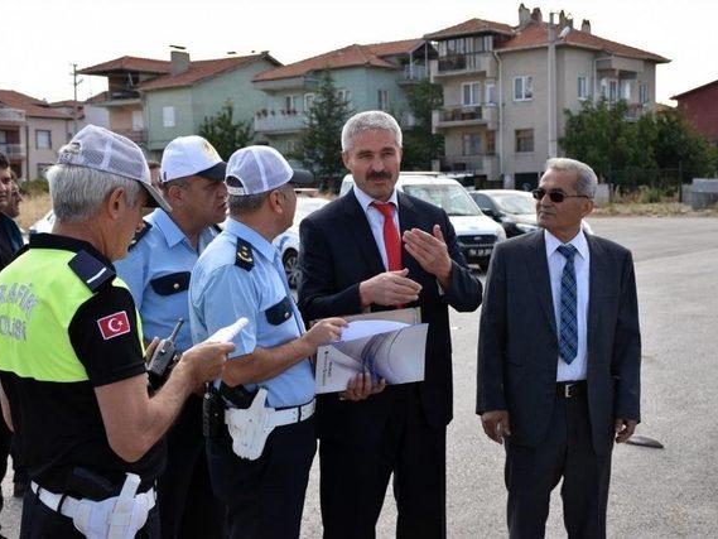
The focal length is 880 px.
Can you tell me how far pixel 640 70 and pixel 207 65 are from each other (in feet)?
106

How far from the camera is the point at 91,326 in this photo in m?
2.30

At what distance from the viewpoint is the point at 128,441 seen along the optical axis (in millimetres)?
2389

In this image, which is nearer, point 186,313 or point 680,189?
point 186,313

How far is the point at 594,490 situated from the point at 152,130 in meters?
67.2

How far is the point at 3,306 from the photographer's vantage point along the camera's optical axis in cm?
249

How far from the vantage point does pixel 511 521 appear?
13.0 ft

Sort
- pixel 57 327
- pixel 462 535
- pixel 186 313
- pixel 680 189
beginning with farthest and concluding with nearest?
pixel 680 189, pixel 462 535, pixel 186 313, pixel 57 327

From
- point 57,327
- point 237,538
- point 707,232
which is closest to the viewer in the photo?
point 57,327

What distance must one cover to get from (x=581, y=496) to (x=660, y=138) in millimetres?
51798

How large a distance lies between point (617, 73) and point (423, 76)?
44.6ft

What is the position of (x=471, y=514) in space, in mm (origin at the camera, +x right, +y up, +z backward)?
(638, -1390, -4980)

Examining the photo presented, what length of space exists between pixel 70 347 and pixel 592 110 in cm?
5165

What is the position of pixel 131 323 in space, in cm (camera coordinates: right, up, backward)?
(-62, -15, -238)

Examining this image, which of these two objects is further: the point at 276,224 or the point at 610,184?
the point at 610,184

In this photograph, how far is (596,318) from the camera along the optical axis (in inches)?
150

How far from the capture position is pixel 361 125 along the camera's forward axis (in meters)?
3.82

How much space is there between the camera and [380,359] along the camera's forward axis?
3442 millimetres

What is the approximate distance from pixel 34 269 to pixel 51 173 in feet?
1.00

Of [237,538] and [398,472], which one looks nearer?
[237,538]

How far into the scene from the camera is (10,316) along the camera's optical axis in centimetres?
245

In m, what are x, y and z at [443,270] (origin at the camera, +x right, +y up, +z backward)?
(0.35, -0.01, -3.61)

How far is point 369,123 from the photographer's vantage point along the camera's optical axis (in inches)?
150
